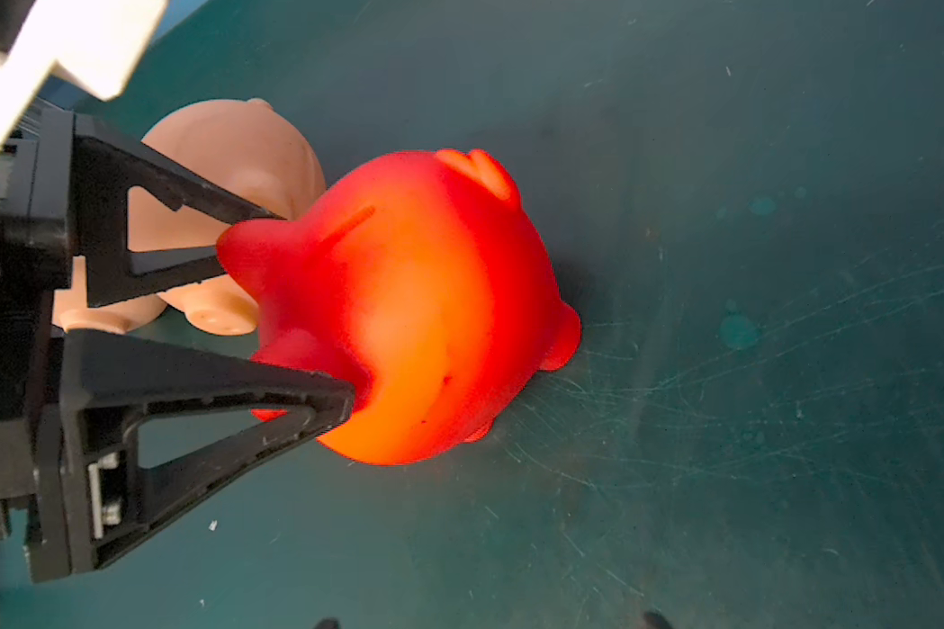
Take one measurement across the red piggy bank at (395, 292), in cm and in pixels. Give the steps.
True size ≈ 9.6 cm
Edge pixels: (342, 179), (465, 441)
Apparent size = √((465 - 342)² + (441 - 179)²) = 289 px
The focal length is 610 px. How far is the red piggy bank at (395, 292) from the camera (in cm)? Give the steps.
Depth = focal length · true size / apparent size = 610 · 9.6 / 289 = 20.3 cm
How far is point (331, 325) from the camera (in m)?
0.201
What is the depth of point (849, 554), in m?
0.183
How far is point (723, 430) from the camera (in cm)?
21.4
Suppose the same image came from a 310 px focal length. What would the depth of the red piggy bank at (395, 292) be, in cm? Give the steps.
Depth = focal length · true size / apparent size = 310 · 9.6 / 289 = 10.3 cm
